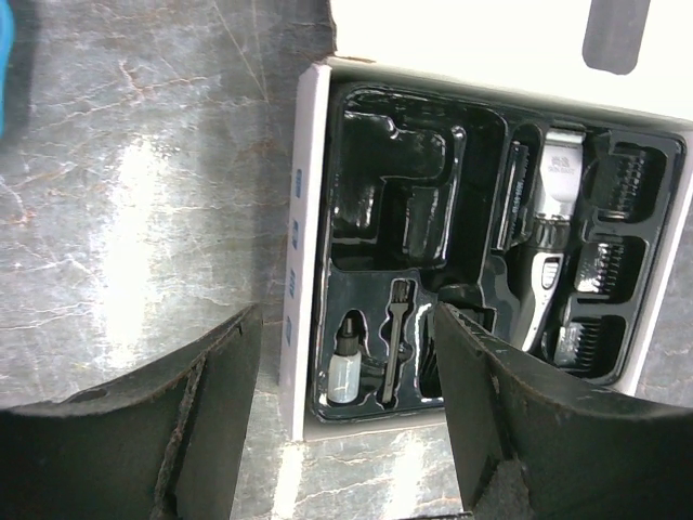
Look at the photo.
If the box at pixel (535, 54) were shoved to the right across the picture, would it head toward the edge or the middle?

the edge

Would cropping away the right half of the photo leave the part of the box at pixel (535, 54) in it?

no

